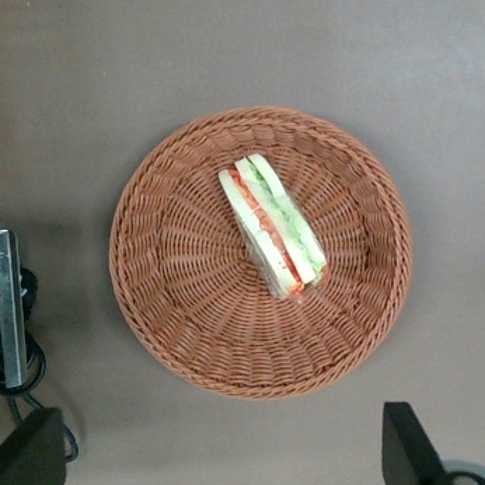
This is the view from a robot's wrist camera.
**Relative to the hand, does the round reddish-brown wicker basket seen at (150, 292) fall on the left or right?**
left

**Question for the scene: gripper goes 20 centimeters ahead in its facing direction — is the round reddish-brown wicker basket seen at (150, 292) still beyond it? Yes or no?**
Yes.

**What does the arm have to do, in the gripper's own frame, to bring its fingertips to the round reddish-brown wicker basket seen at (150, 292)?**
13.8 centimeters to the left, then 7.7 centimeters down, then 38.5 centimeters forward.

